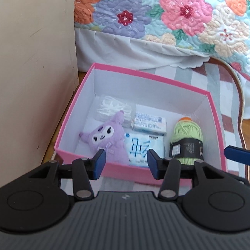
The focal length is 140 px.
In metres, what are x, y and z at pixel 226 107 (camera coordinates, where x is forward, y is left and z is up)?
(0.431, -0.375, 0.061)

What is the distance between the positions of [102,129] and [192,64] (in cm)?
38.7

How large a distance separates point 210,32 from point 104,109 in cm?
37.0

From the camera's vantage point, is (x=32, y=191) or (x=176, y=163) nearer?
(x=32, y=191)

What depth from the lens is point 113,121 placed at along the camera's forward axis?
0.279 m

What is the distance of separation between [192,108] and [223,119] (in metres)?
0.170

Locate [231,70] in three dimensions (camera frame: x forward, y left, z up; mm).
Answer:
(353, -356, 178)

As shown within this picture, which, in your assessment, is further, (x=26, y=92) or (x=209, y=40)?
(x=209, y=40)

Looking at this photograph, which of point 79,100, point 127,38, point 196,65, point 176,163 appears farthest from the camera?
point 196,65

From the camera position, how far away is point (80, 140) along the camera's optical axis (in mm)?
302

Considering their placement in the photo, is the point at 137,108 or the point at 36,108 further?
the point at 137,108

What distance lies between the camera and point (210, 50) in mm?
348

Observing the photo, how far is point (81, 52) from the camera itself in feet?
1.160

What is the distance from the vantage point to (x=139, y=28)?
13.29 inches

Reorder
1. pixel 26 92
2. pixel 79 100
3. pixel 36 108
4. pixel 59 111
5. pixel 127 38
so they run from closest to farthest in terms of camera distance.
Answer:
pixel 26 92 < pixel 36 108 < pixel 79 100 < pixel 59 111 < pixel 127 38

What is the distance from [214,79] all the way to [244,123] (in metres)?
0.225

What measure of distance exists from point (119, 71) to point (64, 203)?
0.286 metres

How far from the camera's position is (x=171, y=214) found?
0.045 m

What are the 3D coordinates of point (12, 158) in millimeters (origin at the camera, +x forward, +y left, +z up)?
(167, 172, -54)

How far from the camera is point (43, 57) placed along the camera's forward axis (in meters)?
0.186

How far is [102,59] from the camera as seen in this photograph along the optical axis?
389 millimetres

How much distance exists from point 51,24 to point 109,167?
24.8 cm

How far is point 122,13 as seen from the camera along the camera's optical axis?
0.288m
